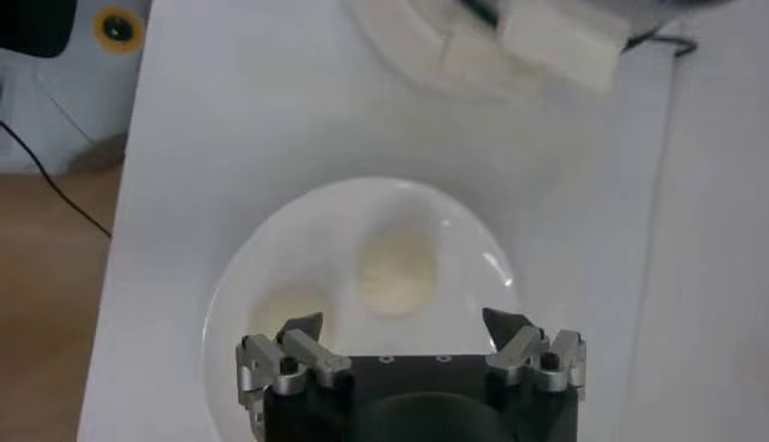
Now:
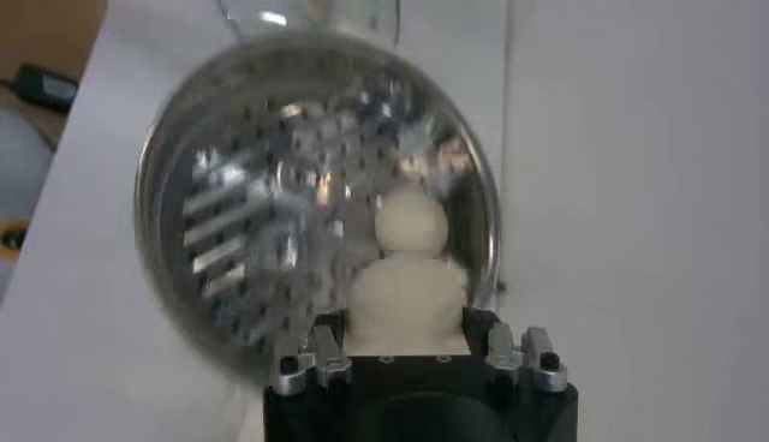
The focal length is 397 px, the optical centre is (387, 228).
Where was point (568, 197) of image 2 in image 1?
out of view
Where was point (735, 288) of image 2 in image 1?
out of view
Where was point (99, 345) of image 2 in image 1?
[258, 43]
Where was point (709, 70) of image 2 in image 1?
out of view
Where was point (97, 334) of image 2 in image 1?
[256, 31]
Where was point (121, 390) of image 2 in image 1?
[285, 99]
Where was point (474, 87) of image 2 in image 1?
out of view
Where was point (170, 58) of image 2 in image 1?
out of view
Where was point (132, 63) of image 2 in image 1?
out of view
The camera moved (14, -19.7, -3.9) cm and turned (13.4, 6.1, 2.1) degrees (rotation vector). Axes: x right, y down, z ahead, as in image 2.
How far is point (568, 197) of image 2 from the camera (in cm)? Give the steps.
In image 1: out of view, so can't triangulate
Depth ~ 56.8 cm
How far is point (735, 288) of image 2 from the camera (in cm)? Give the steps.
In image 1: out of view, so can't triangulate
Depth ~ 37.3 cm
